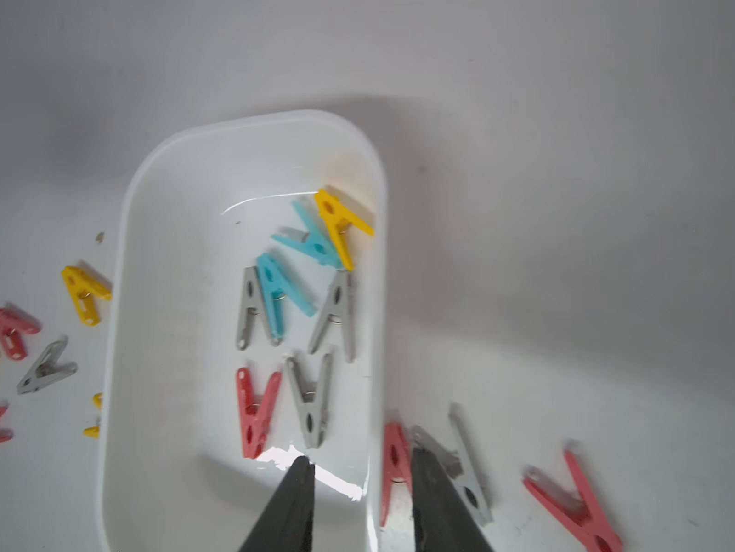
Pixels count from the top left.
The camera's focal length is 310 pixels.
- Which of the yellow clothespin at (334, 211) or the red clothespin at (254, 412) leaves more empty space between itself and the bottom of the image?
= the yellow clothespin
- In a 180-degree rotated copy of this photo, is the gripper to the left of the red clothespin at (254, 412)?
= yes
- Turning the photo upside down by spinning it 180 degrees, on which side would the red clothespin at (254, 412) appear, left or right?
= right
